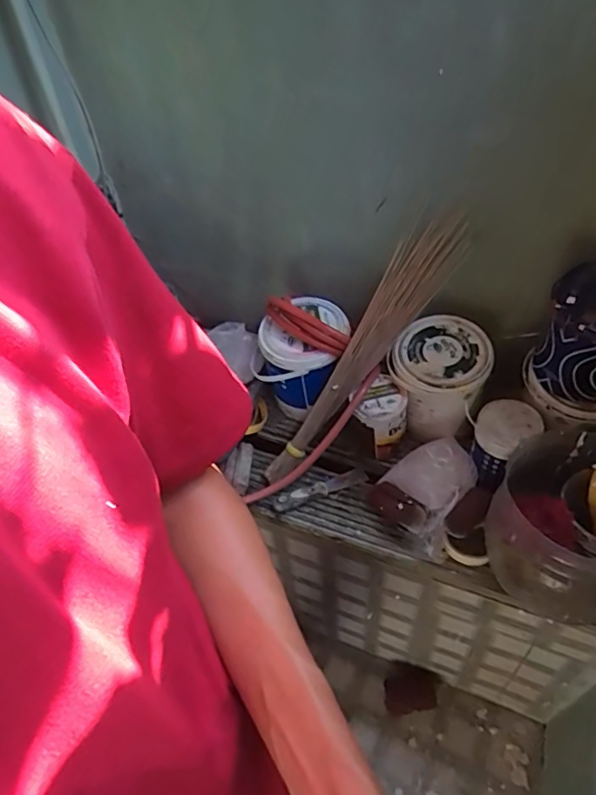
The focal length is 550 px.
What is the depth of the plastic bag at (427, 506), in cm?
100.1
